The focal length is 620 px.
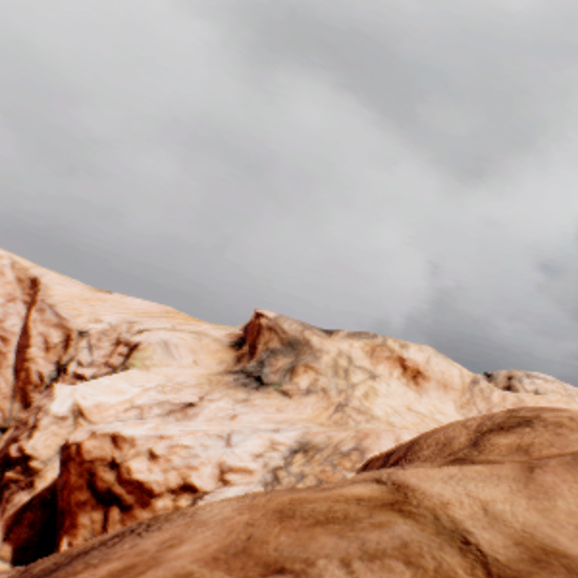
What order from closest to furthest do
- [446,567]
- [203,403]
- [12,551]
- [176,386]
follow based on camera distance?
[446,567]
[12,551]
[203,403]
[176,386]

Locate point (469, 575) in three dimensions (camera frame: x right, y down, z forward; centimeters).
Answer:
(101, 161, 321)

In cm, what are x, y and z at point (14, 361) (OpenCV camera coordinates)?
(-1668, 489, 4172)

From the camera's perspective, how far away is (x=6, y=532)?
2786cm

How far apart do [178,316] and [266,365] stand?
10077 mm

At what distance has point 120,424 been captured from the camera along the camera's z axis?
26603mm

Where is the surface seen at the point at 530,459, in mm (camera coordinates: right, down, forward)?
(2270, 1626, 5384)

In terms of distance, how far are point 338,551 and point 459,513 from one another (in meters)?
0.91

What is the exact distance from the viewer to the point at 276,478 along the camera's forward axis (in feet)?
79.2

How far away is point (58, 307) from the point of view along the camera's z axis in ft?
138

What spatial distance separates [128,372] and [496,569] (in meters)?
34.4

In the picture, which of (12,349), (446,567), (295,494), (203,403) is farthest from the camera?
(12,349)

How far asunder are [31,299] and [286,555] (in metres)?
44.0

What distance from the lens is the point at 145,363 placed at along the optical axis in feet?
123

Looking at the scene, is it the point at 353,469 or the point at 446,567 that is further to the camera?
the point at 353,469

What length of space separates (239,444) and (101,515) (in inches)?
232

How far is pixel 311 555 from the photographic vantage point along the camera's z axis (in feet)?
12.0

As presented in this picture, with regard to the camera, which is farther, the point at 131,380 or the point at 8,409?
the point at 8,409

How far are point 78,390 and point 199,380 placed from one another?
22.9ft

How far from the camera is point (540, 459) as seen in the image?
200 inches

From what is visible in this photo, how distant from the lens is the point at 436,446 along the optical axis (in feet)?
26.7

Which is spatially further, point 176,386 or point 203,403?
point 176,386

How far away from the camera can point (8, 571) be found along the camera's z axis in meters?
11.6
